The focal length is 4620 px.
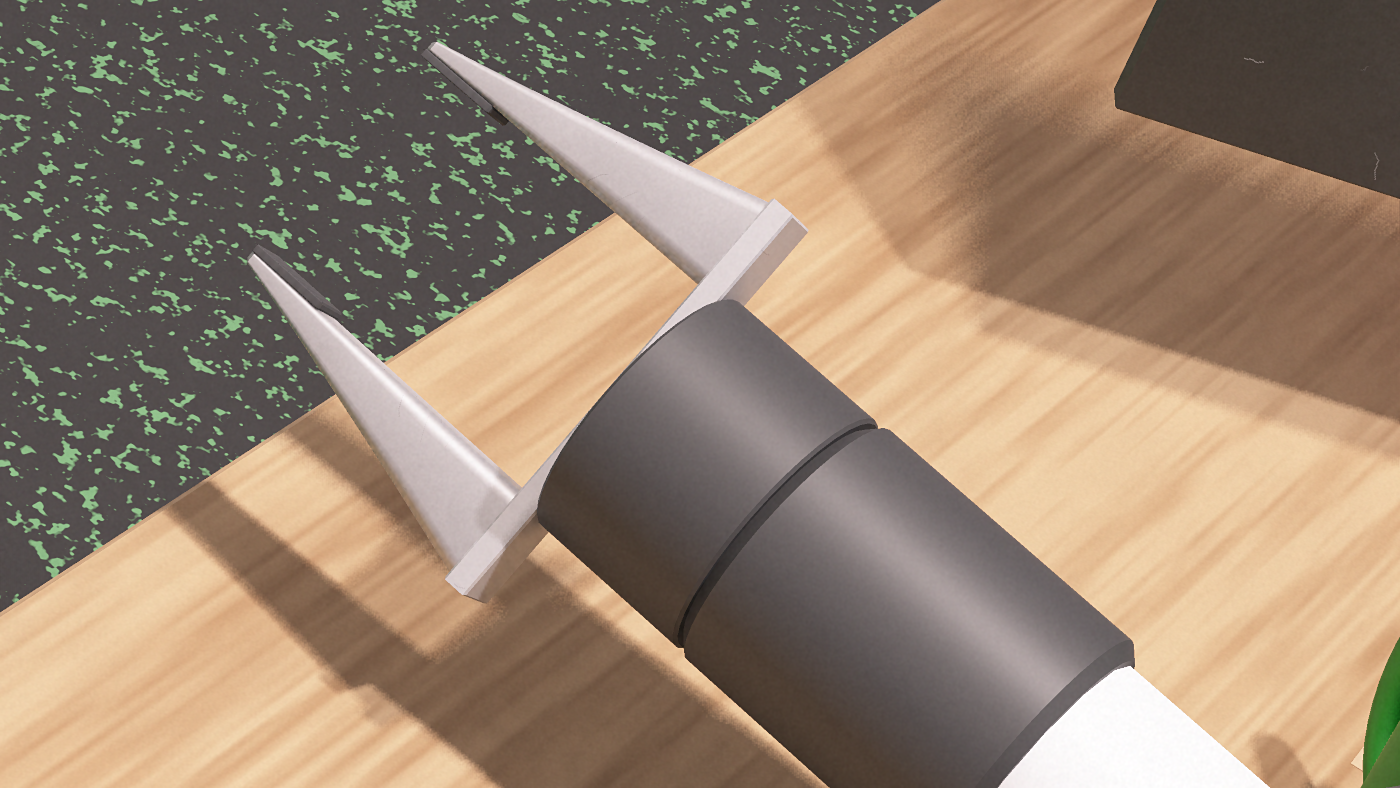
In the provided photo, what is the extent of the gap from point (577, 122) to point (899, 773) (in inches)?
6.16

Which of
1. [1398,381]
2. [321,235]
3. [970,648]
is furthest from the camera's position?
[321,235]

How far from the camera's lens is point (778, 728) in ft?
3.073

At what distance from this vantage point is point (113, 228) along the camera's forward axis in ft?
8.390

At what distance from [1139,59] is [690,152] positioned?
1.713 metres

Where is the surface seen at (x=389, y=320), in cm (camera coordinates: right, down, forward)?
(-17.3, -4.1, 257.8)

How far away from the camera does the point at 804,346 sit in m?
1.153

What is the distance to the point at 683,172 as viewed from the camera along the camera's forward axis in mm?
963

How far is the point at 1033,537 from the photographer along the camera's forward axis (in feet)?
3.683

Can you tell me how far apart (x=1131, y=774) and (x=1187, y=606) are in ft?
0.709

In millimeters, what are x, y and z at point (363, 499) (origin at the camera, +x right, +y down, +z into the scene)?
(-76, 24, 1045)

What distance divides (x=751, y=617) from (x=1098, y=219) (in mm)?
348

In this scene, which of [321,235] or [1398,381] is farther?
[321,235]

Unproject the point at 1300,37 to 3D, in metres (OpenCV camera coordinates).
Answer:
(0.143, -0.085, 1.104)

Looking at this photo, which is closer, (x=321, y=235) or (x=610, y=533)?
(x=610, y=533)

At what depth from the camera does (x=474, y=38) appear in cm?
283.4

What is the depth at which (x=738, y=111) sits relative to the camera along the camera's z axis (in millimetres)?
2872

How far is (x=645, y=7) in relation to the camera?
115.38 inches

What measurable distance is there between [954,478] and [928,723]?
22.3cm

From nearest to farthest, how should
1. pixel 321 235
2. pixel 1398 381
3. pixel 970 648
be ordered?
pixel 970 648 → pixel 1398 381 → pixel 321 235

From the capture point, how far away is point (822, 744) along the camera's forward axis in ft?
3.043

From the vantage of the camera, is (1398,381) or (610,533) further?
(1398,381)

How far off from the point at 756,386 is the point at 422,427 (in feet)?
0.249
